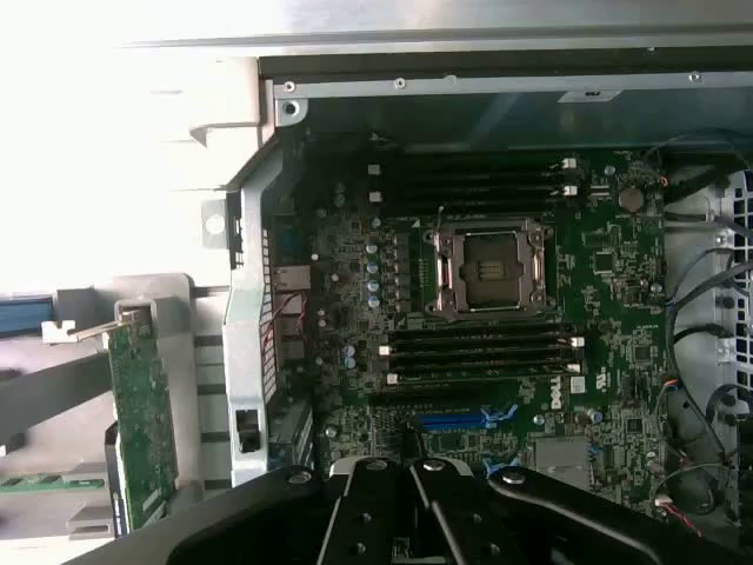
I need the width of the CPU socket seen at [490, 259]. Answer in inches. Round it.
~3 in
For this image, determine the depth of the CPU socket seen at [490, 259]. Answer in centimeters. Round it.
~36 cm
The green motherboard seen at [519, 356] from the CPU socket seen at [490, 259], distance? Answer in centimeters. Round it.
~8 cm
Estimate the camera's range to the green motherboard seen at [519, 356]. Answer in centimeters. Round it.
~36 cm
